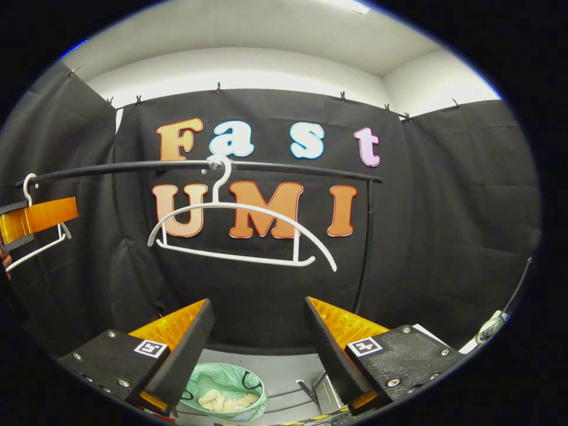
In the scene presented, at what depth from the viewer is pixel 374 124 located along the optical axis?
1059 millimetres

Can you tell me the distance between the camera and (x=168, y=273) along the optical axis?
911 millimetres

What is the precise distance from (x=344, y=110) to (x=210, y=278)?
145.0cm

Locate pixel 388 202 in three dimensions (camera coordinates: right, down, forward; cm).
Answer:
(66.6, -8.1, 106.6)

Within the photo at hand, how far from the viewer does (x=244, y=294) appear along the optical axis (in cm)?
97.6

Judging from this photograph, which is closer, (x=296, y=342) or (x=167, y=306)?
(x=167, y=306)

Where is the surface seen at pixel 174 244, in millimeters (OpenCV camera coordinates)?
(-609, 198, 918)

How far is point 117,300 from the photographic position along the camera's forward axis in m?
0.725

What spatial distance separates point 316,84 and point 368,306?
1.814 meters

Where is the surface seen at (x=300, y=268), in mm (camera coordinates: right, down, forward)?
(100, 347, 1013)

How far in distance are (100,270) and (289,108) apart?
64.59 inches

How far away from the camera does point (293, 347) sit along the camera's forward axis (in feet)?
3.356

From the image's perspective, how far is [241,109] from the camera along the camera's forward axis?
3.131ft

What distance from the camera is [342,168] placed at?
102.2 centimetres

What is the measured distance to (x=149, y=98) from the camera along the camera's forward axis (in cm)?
79.5

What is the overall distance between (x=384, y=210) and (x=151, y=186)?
1.383m

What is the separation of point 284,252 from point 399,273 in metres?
0.867

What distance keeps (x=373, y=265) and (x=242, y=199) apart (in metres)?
0.919

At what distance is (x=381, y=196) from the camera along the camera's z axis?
3.473ft
